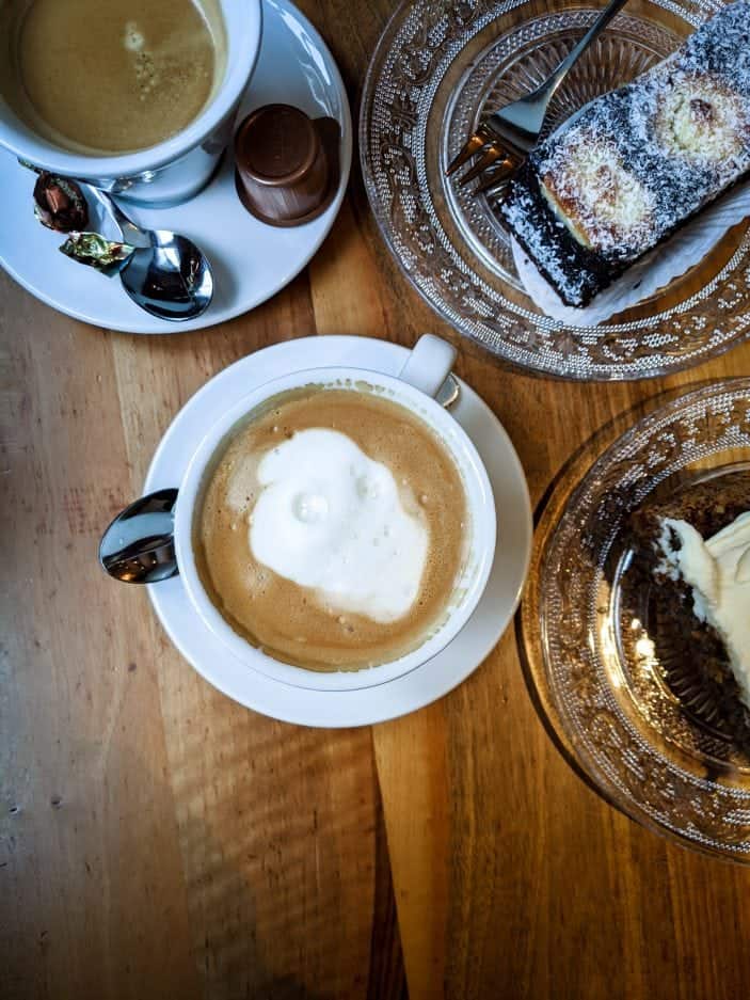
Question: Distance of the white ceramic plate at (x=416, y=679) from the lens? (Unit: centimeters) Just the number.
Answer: 48.2

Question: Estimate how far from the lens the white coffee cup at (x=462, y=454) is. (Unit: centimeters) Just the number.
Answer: 45.2

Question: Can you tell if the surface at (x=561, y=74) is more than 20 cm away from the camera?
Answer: yes

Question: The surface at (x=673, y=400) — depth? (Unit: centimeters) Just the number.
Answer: 50.2

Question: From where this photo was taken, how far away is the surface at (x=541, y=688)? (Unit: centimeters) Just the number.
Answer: 50.8

